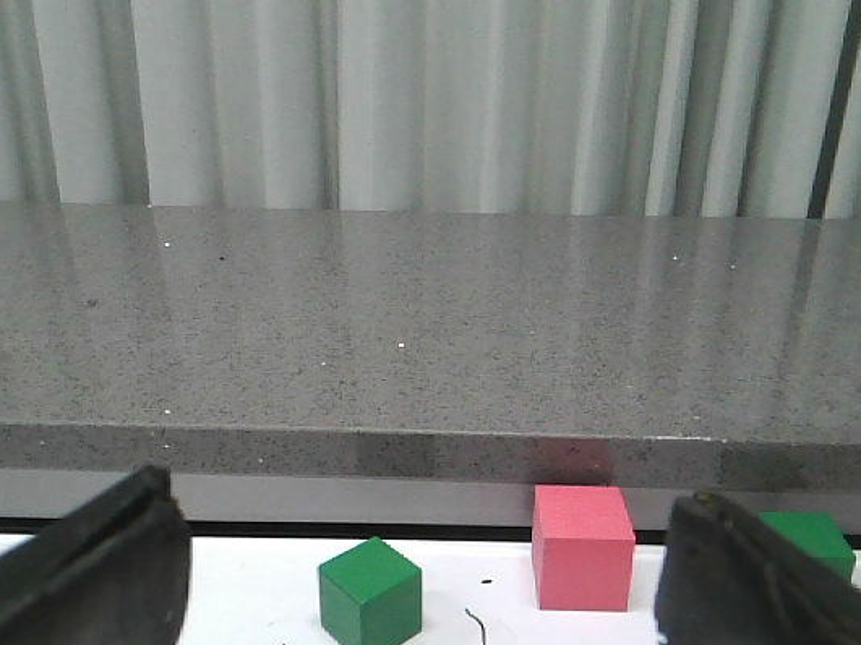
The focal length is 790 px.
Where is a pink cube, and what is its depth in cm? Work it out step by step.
Position in the image: (581, 522)
Endpoints: (581, 608), (585, 486)
Apparent size = √((585 - 581)² + (608 - 486)²) = 122 px
True size ≈ 8.1 cm
Distance from the camera = focal length × true size / apparent size = 790 × 8.1 / 122 = 52.5 cm
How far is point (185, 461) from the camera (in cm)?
58.6
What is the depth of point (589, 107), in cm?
108.2
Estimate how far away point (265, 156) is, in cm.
112.9
